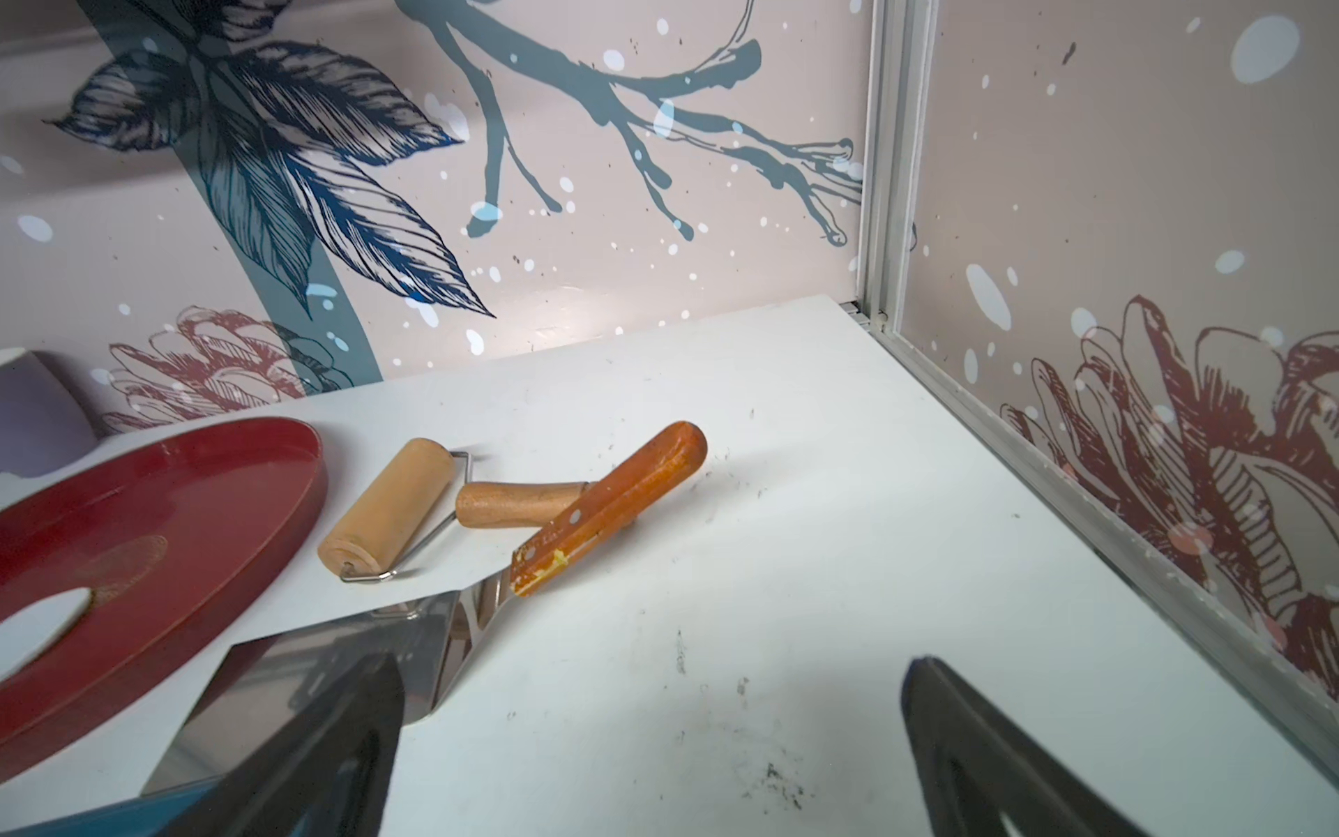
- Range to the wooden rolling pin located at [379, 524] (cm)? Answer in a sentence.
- In this image, the depth of the wooden rolling pin located at [379, 524] is roughly 29.4 centimetres.
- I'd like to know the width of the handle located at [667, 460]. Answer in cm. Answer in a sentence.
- The handle located at [667, 460] is approximately 2.4 centimetres in width.
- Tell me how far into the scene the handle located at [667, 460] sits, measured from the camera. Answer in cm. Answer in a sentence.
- Relative to the camera, the handle located at [667, 460] sits at a depth of 20.9 centimetres.
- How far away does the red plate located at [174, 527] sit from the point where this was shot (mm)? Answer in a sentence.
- The distance between the lens and the red plate located at [174, 527] is 370 millimetres.
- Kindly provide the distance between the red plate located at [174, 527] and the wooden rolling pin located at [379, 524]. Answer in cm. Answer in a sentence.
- In the real scene, the red plate located at [174, 527] and the wooden rolling pin located at [379, 524] are separated by 22.3 centimetres, point to point.
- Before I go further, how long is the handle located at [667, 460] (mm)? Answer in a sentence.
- The overall length of the handle located at [667, 460] works out to 116 millimetres.
